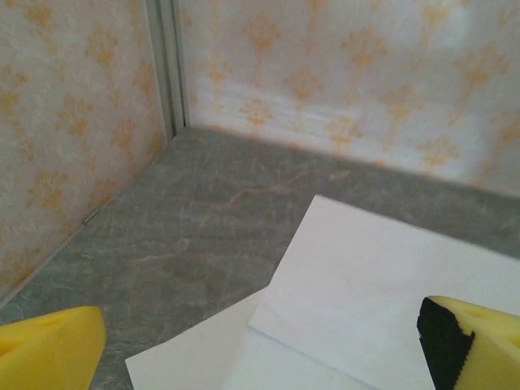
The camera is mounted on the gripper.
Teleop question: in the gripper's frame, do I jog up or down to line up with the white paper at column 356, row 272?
In the gripper's own frame, pointing straight at the white paper at column 356, row 272 requires the gripper to move down.
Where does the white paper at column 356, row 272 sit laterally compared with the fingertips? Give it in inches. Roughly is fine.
The horizontal offset in the image from the tool tip to the white paper at column 356, row 272 is 4 in right.
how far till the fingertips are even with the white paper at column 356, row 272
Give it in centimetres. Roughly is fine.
The gripper's remaining advance to be level with the white paper at column 356, row 272 is 21 cm.
